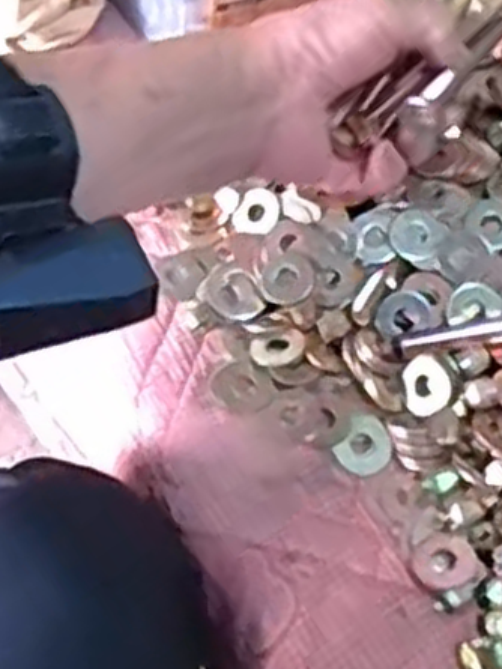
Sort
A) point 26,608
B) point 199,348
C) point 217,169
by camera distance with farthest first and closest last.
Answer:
1. point 199,348
2. point 217,169
3. point 26,608

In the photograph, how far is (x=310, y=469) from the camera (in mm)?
448

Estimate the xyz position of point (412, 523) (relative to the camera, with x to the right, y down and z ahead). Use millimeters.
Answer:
(66, 76, 438)

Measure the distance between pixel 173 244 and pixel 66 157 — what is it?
16.7cm

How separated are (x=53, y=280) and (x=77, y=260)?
0.010 meters

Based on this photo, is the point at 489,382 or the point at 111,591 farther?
the point at 489,382

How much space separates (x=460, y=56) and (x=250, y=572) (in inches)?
9.32

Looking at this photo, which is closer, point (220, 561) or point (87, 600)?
point (87, 600)

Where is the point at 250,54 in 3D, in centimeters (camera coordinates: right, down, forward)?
(0.0, -10.8, 39.8)

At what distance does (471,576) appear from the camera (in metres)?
0.414

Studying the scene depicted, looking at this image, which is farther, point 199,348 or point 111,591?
point 199,348

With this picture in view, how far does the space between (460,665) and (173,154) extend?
0.219 meters

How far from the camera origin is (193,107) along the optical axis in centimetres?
38.9

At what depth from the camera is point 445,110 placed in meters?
0.461

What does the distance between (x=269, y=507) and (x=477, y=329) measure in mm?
118

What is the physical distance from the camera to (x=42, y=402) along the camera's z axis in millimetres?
540

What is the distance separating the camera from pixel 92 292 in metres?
0.341

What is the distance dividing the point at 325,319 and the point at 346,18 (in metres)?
0.133

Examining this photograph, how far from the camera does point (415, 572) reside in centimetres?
42.4

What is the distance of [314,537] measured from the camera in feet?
1.416

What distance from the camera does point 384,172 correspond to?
0.461m

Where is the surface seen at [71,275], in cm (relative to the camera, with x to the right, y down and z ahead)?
(-5.8, -1.9, 34.0)

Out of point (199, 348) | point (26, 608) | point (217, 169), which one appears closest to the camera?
point (26, 608)
